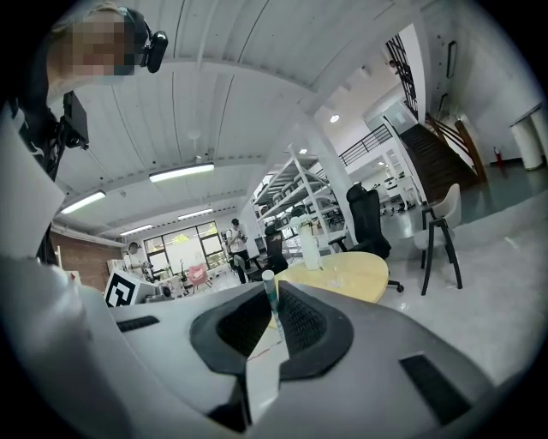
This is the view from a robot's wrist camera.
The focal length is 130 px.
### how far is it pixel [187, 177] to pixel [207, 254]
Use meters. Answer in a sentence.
It comes to 3.12 meters.

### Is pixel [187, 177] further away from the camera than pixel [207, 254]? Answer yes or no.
No

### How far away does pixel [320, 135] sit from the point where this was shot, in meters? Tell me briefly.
About 1.79 meters.

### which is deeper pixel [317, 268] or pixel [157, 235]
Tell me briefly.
Pixel [157, 235].

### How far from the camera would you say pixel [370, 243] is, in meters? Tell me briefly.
Close to 0.89 meters.

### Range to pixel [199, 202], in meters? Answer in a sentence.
I'd say 3.97 meters.

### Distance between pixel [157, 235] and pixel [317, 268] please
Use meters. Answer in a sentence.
It's about 6.09 meters.

